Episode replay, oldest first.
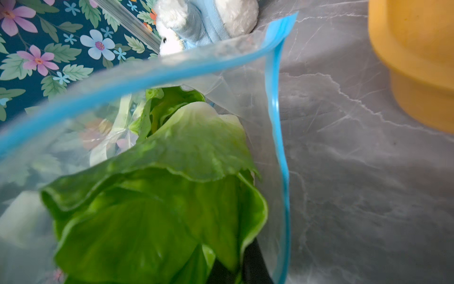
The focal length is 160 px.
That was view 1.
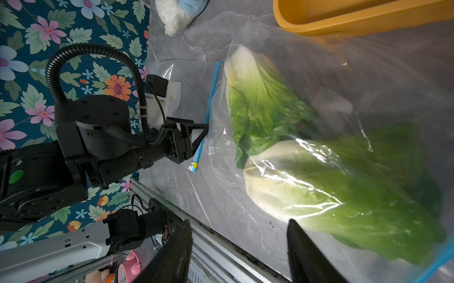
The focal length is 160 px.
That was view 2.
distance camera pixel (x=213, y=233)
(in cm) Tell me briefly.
The camera sees pixel (x=213, y=233) at a depth of 37.0 centimeters.
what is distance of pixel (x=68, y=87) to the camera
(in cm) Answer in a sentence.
Seen from the camera, pixel (x=68, y=87) lies at a depth of 55.2 centimeters.
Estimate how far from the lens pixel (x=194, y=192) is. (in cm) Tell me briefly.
The depth of pixel (x=194, y=192) is 41.9 centimeters.
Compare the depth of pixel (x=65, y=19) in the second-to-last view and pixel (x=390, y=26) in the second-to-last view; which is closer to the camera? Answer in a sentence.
Between pixel (x=65, y=19) in the second-to-last view and pixel (x=390, y=26) in the second-to-last view, the one more in the foreground is pixel (x=390, y=26) in the second-to-last view.
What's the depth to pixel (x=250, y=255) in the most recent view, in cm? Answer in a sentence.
Along the camera's viewing axis, pixel (x=250, y=255) in the most recent view is 30.4 centimeters out.
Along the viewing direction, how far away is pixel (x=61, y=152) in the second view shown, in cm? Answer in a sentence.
The distance from the camera to pixel (x=61, y=152) in the second view shown is 19.3 centimeters.
